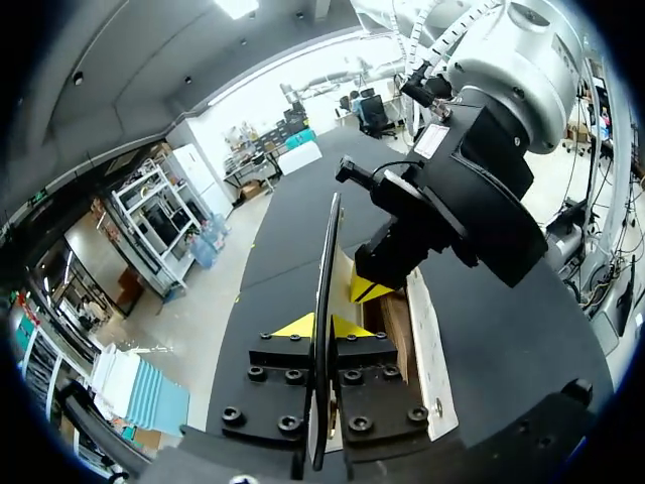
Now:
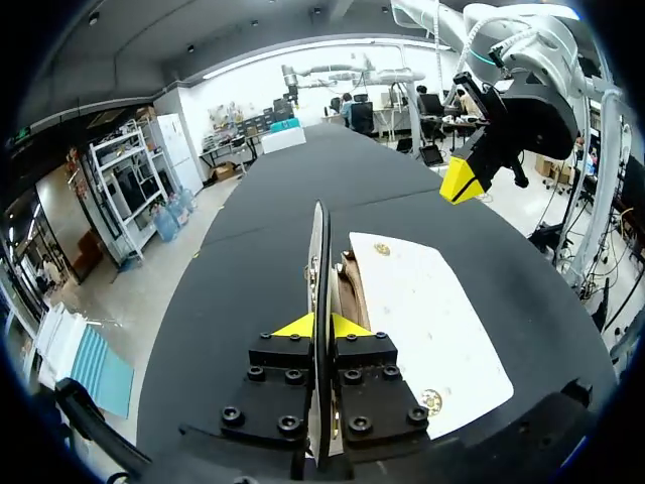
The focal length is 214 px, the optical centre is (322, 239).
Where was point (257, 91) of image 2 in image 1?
[265, 105]
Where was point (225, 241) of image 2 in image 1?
[260, 284]
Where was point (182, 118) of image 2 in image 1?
[198, 147]
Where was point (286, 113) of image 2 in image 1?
[300, 122]
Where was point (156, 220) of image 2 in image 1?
[193, 249]
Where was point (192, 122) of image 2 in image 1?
[209, 148]
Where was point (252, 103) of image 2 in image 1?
[263, 119]
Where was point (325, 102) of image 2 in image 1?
[334, 104]
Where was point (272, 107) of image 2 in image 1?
[284, 119]
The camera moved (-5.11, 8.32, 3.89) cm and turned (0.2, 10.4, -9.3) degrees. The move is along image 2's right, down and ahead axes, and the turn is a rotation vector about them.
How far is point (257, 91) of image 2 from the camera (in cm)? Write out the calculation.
Match in image 1: (265, 105)
Lens distortion: too large to triangulate
Depth ≈ 416.7 cm
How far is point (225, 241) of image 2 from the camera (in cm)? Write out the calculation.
Match in image 1: (260, 284)
Lens distortion: too large to triangulate
Depth ≈ 48.4 cm
